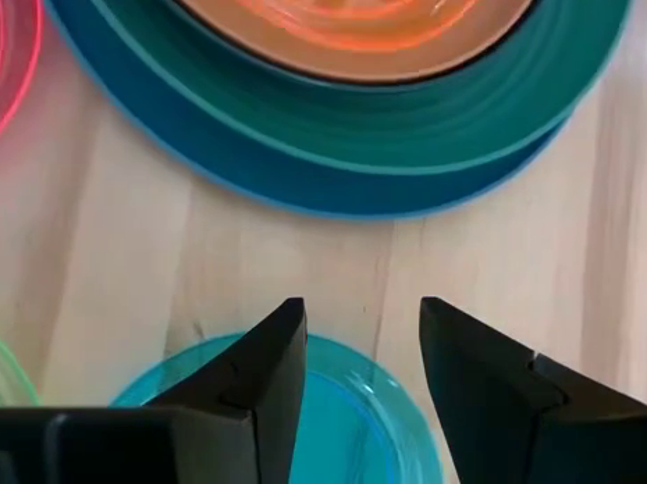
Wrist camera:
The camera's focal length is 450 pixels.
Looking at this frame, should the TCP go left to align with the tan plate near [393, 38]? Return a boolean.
False
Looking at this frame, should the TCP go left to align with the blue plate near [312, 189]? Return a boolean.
True
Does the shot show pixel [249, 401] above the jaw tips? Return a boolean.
False.
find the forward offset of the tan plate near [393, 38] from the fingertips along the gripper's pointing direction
Approximately 9.7 cm.
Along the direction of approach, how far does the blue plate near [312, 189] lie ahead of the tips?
That'd be 8.1 cm.
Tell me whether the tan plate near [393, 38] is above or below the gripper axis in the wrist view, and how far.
Estimate: 6.6 cm up.
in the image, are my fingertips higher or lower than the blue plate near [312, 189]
The fingertips are lower in the image.
